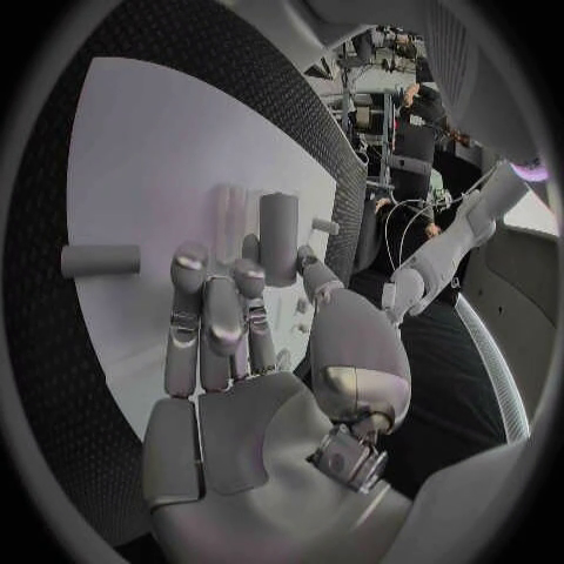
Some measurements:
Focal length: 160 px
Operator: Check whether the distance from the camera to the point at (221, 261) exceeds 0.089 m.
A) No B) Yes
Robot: B)
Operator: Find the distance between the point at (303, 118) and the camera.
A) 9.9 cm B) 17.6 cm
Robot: B)
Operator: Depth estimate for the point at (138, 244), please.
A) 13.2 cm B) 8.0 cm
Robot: B)
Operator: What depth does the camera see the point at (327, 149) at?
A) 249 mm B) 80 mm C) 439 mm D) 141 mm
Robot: A)
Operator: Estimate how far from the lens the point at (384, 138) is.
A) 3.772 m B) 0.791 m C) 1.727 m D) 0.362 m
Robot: B)
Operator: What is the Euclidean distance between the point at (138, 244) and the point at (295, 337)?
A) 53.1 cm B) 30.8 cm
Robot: B)
